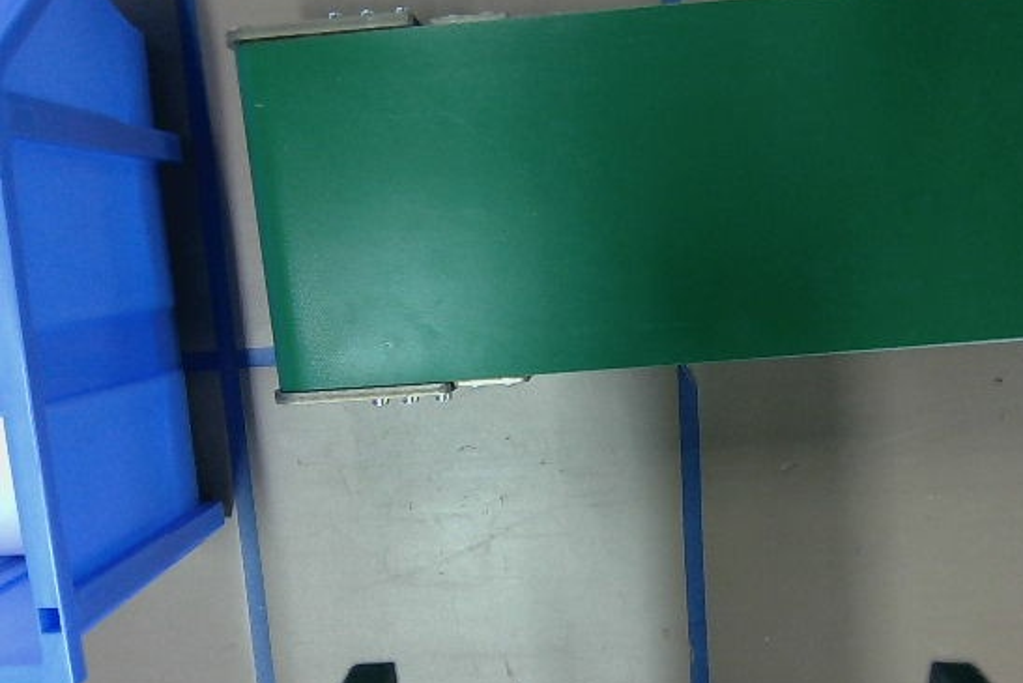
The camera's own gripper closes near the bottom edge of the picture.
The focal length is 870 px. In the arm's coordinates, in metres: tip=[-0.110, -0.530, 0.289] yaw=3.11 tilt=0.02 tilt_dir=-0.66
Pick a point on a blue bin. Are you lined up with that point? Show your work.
Blue bin: at (101, 509)
Spot straight below the gripper: (641, 420)
Error right in the image ≈ -0.235 m
Error up in the image ≈ -0.019 m
Image right, in the arm's axes = (cos(yaw), sin(yaw)) = (cos(3.11), sin(3.11)) = (-1.000, 0.032)
Image up, in the arm's axes = (-sin(yaw), cos(yaw)) = (-0.032, -1.000)
Move = error right × image right + error up × image up = -0.235 × (-1.000, 0.032) + (-0.019) × (-0.032, -1.000) = (0.236, 0.011) m
Target = tip + move = (-0.110, -0.530) + (0.236, 0.011) = (0.126, -0.519) m
Length of the move = √(0.236² + 0.011²) = 0.236 m
Lined up (within 0.02 m)? 0.236 ≥ 0.02, so no
